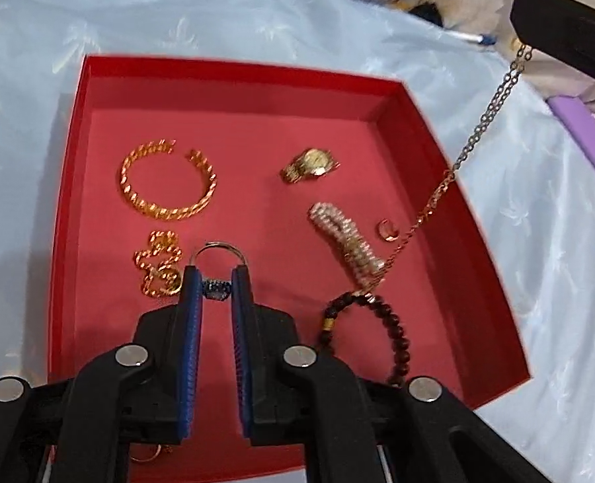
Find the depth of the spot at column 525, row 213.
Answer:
Roughly 36.5 cm.
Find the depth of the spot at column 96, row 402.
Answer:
Roughly 6.4 cm.
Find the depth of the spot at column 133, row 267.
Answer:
Roughly 20.9 cm.
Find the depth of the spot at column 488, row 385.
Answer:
Roughly 23.2 cm.
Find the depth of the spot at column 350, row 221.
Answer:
Roughly 26.4 cm.
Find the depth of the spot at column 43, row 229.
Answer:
Roughly 19.9 cm.
